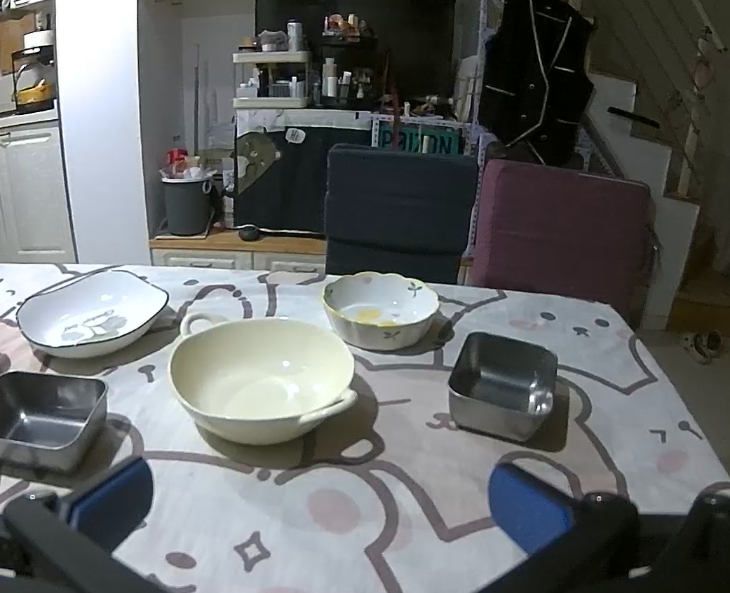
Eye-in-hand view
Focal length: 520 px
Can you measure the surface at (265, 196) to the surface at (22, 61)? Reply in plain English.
Just about 155 cm.
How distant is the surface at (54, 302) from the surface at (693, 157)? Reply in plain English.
About 295 cm apart.
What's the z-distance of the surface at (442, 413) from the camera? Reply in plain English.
It's roughly 55 cm from the lens.
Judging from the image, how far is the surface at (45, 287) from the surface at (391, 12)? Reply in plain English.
Approximately 217 cm.
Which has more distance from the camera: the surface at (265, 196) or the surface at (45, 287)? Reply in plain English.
The surface at (265, 196) lies farther out.
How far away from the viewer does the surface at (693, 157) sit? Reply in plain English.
The surface at (693, 157) sits about 239 cm away.
